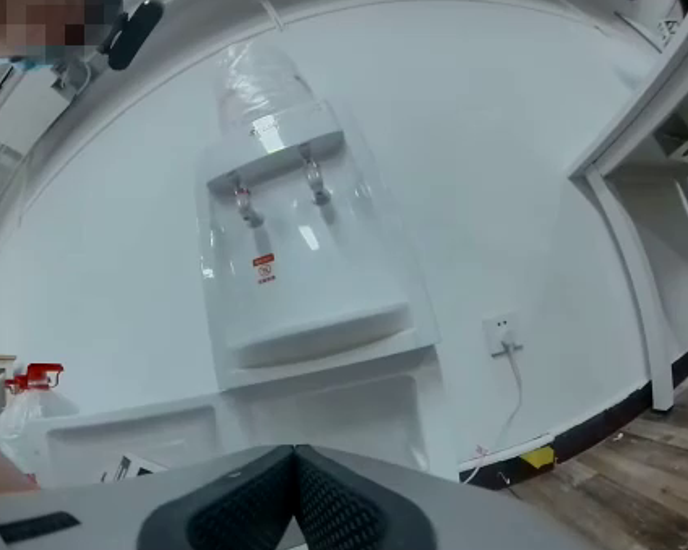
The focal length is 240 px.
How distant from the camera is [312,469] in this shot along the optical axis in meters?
0.074

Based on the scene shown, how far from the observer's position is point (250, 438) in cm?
27.8

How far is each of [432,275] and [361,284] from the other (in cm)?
32.3

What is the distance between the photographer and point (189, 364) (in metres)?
0.564

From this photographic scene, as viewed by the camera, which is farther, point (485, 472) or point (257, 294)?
point (485, 472)

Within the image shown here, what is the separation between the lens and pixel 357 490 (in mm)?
55

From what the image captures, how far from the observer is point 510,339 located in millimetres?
535

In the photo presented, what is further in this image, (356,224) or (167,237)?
(167,237)

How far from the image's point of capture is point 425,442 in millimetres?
276

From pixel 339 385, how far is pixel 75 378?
1.125 meters

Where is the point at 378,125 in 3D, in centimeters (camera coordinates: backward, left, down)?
(-76.4, -12.1, -47.9)

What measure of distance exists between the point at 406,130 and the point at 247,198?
628 millimetres

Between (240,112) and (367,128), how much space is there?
0.401 metres

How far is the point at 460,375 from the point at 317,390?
1.248 feet

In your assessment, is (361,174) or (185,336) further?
(185,336)

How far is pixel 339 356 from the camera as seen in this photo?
277 mm

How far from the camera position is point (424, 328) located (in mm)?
284

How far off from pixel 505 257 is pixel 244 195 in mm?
616

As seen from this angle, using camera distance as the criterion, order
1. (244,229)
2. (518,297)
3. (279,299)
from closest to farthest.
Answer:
(279,299)
(244,229)
(518,297)

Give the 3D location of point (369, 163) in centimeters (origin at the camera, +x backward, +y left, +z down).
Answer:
(-37.2, -4.0, -16.9)

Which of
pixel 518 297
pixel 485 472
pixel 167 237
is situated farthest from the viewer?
pixel 167 237

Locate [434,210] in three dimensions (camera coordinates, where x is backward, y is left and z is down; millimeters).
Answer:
(-651, -237, -173)

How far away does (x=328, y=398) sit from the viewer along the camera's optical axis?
0.447 meters
